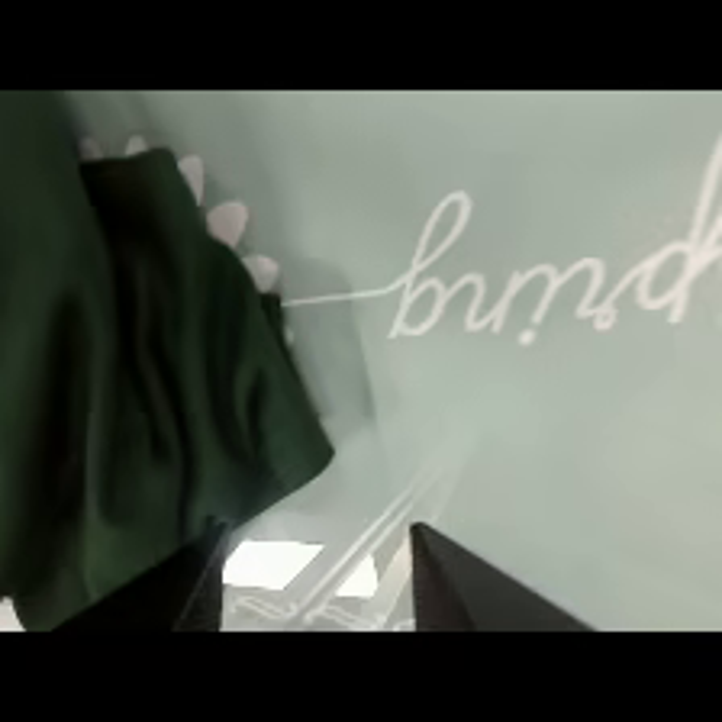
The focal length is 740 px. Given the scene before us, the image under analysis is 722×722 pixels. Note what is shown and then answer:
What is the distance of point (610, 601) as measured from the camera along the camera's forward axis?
21.1cm

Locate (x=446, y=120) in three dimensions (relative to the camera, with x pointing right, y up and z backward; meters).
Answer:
(0.034, 0.072, -0.189)

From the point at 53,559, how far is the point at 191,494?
0.063m

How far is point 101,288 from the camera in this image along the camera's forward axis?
0.707 feet

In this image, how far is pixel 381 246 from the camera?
20.8 centimetres

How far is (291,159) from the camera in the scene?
0.701 feet

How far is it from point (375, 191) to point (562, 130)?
0.167 ft

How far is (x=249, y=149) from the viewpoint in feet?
0.719

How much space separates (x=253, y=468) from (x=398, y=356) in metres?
0.058

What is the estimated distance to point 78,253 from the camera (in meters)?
0.214

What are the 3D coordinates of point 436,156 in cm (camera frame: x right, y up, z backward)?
(3.2, 6.4, -19.3)

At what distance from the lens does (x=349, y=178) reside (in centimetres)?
20.7

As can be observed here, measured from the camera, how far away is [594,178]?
17.6 cm

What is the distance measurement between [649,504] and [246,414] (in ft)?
0.380

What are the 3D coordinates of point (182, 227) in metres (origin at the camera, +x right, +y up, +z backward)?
(-0.038, 0.051, -0.215)

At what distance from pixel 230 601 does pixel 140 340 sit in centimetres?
12.2

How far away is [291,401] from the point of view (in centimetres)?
22.6
